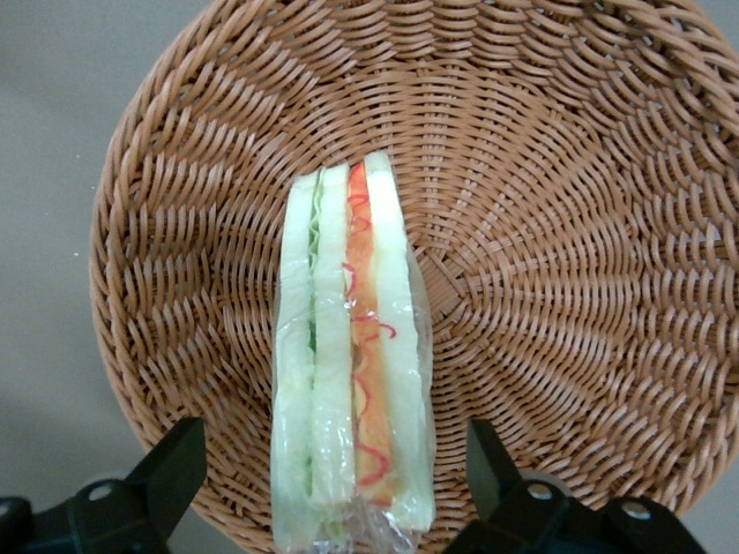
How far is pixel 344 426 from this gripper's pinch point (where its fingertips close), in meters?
0.030

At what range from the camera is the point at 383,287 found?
0.157 metres

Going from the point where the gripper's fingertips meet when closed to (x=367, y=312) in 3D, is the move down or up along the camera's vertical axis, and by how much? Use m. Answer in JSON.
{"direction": "up", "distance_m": 0.042}

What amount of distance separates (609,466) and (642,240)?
0.367 ft

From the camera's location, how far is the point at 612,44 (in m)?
0.175

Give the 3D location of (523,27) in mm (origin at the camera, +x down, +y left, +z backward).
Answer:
(-106, -63, -185)

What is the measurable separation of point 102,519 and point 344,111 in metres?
0.183

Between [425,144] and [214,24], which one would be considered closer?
[214,24]

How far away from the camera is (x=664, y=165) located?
19.5 cm

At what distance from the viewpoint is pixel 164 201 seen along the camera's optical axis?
0.201 metres

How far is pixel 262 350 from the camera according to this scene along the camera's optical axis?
0.239 m

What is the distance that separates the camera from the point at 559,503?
99mm

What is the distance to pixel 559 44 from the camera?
0.603 ft

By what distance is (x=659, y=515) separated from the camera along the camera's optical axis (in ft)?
0.306

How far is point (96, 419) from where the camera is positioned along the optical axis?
26.6 centimetres

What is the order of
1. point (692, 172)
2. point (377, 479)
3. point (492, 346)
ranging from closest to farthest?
1. point (377, 479)
2. point (692, 172)
3. point (492, 346)

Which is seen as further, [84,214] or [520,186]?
[84,214]

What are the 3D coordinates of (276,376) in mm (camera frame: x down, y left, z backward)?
(32, 32, -151)

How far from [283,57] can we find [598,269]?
175mm

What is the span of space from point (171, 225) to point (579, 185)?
0.192 metres

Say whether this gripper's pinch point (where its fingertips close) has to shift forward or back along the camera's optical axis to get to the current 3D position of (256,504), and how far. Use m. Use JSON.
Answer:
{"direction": "forward", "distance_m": 0.057}

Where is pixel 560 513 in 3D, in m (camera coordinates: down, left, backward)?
(0.050, -0.041, -0.097)

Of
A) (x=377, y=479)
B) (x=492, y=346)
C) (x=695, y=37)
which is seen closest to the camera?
(x=377, y=479)

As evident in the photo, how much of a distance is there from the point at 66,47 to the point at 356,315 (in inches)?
8.38

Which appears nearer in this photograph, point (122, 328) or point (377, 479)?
point (377, 479)

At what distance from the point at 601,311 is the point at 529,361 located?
0.043m

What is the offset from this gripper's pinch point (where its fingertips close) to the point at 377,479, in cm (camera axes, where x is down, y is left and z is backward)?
(0.5, -1.3, 3.4)
